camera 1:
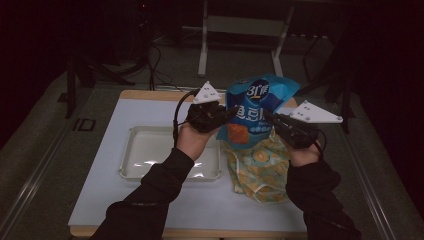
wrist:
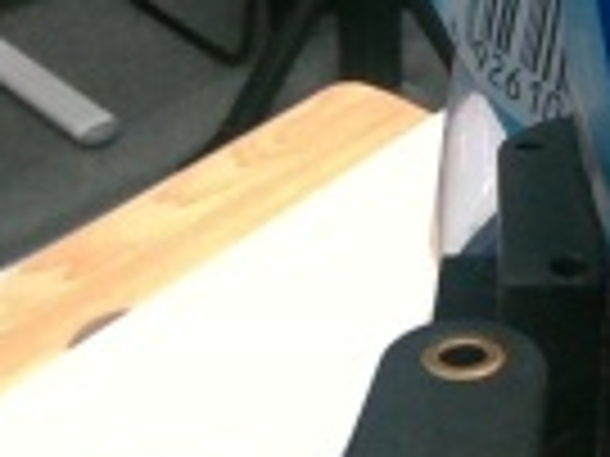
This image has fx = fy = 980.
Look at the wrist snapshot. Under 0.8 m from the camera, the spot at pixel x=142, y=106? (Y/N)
N.

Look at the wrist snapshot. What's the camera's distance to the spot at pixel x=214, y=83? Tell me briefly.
1.78 m from the camera.

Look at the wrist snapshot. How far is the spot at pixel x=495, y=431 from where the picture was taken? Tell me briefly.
0.06 m or so.

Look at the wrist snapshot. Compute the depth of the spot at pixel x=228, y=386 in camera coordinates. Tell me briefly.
Close to 0.45 m.

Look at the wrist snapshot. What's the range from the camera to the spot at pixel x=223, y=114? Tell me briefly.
Estimated at 1.69 m.

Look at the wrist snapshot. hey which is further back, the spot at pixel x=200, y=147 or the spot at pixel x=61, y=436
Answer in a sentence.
The spot at pixel x=200, y=147 is more distant.

